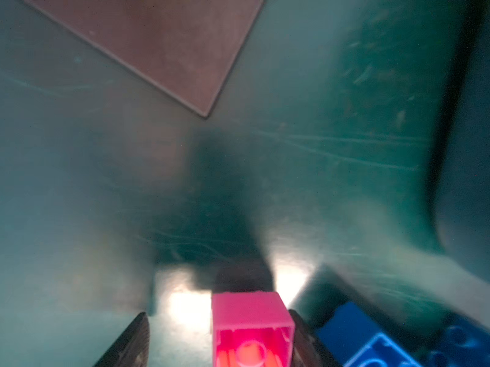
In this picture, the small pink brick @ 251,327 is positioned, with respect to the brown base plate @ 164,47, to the right.
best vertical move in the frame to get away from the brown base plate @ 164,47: down
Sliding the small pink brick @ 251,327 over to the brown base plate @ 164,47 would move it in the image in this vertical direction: up.
